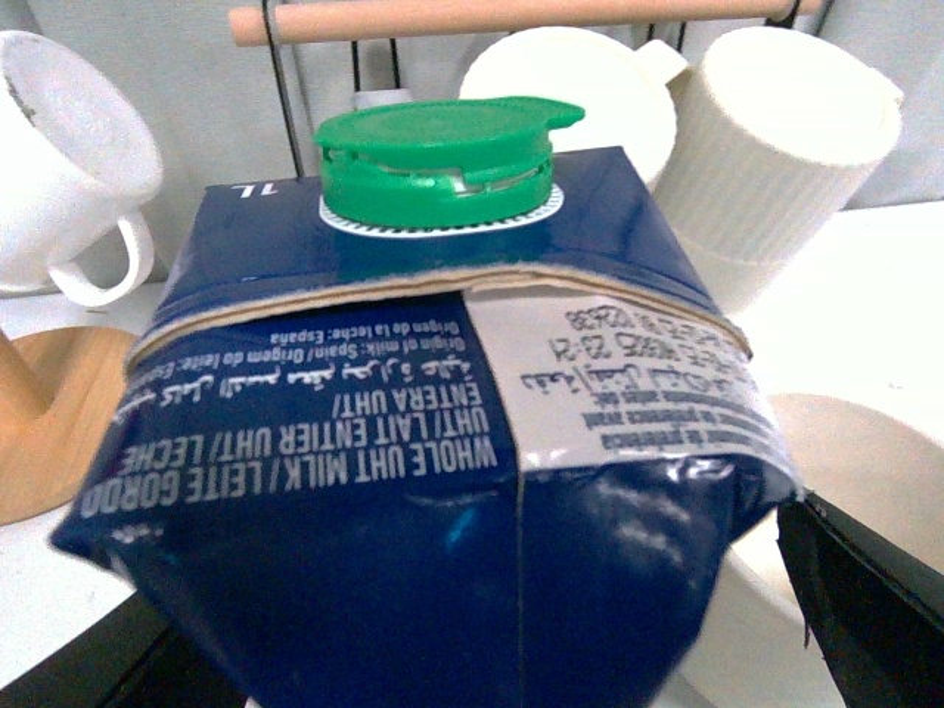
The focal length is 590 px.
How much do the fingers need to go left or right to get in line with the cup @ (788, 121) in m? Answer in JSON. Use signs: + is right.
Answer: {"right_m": 0.097}
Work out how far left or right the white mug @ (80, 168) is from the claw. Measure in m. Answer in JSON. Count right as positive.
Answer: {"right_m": -0.137}
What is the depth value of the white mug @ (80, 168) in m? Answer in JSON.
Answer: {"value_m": 0.191}
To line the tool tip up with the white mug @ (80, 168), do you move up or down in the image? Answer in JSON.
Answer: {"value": "up"}
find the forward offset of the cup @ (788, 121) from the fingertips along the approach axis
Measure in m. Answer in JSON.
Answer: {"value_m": 0.132}
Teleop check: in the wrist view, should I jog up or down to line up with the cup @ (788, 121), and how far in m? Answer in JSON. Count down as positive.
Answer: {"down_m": -0.041}
